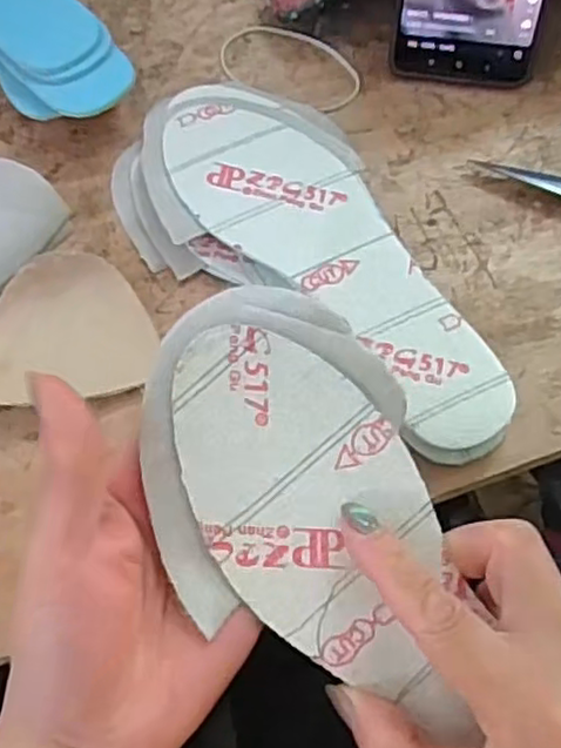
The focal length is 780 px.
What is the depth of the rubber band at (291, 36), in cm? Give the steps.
Edges: (223, 43), (360, 91)
Actual size ≈ 8.4 cm
Size in pixels = sqrt((360 - 223)^2 + (91 - 43)^2) = 145 px
Depth = focal length * actual size / size in pixels = 780 * 8.4 / 145 = 45.2 cm
